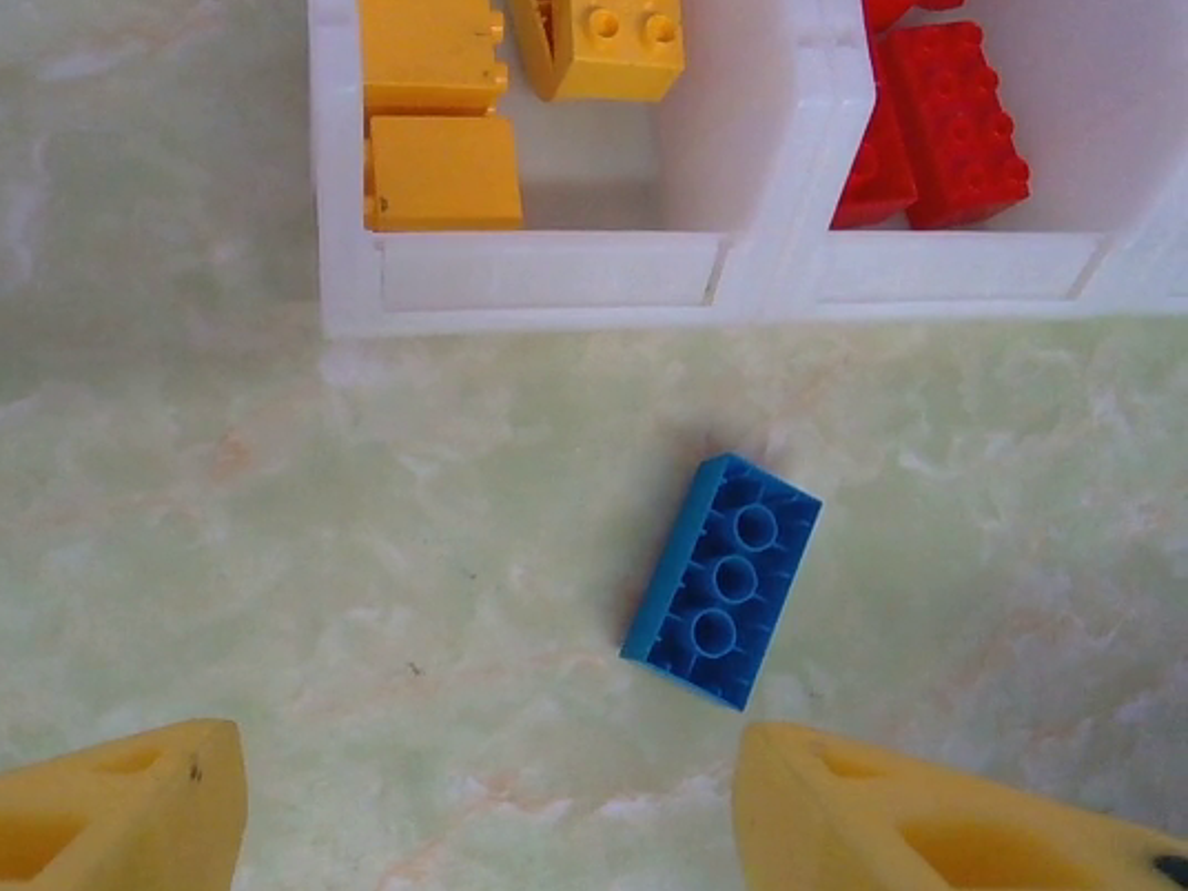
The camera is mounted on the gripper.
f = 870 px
Question: Which has the lower depth value, the orange lego at column 431, row 34 or the red lego at column 969, row 171?
Answer: the orange lego

